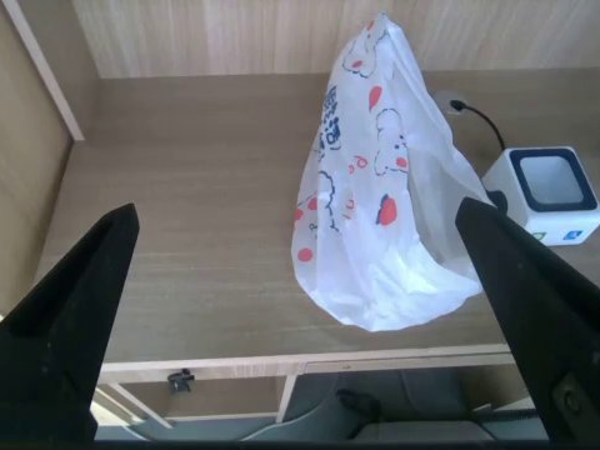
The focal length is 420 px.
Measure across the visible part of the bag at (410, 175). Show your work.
True size ≈ 21.4 cm
Endpoints: (306, 164), (481, 184)
Size in the image = √((481 - 306)² + (184 - 164)²) = 176 px
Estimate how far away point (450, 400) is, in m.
1.09
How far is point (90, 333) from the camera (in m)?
0.10
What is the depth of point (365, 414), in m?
1.07
